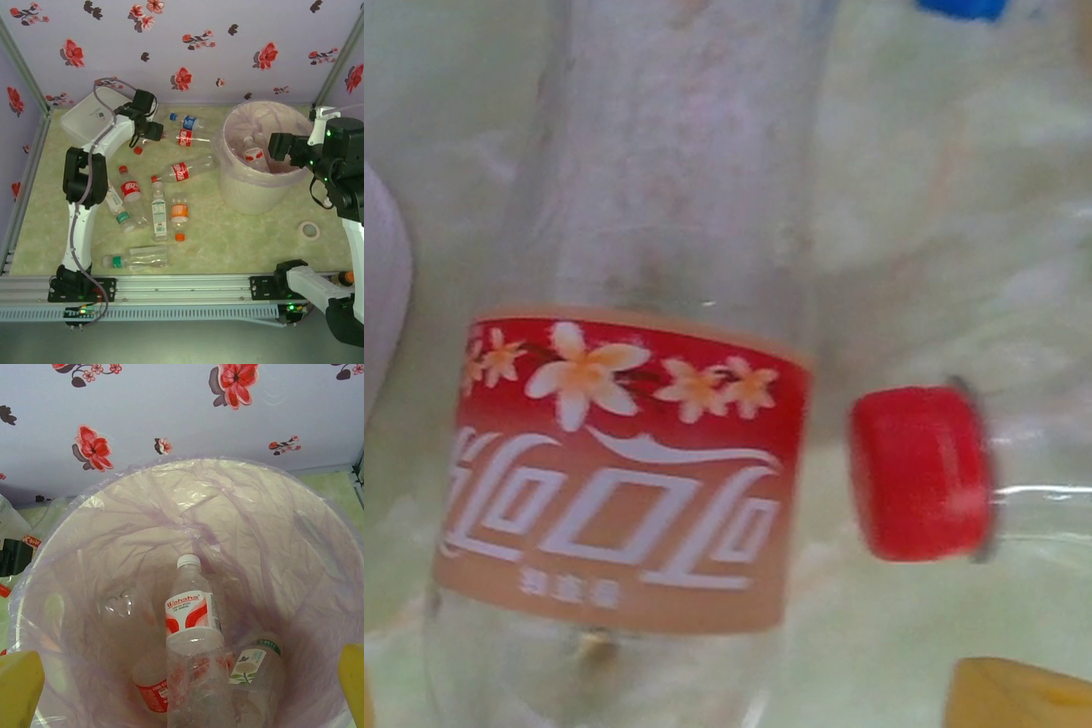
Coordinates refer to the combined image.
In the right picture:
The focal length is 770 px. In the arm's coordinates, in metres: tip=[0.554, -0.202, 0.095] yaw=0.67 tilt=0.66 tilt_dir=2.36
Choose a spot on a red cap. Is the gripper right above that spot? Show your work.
Red cap: at (922, 471)
Where the gripper would land: (664, 630)
Error right in the picture ≈ 0.040 m
Error up in the picture ≈ 0.023 m
Picture right, in the arm's axes = (cos(yaw), sin(yaw)) = (cos(0.67), sin(0.67)) = (0.784, 0.621)
Picture up, in the arm's axes = (-sin(yaw), cos(yaw)) = (-0.621, 0.784)
Move = error right × picture right + error up × picture up = 0.040 × (0.784, 0.621) + 0.023 × (-0.621, 0.784) = (0.017, 0.043) m
Goal = tip + move = (0.554, -0.202) + (0.017, 0.043) = (0.571, -0.159) m
Distance to move = √(0.017² + 0.043²) = 0.046 m
Lined up (within 0.02 m)? 0.046 ≥ 0.02, so no
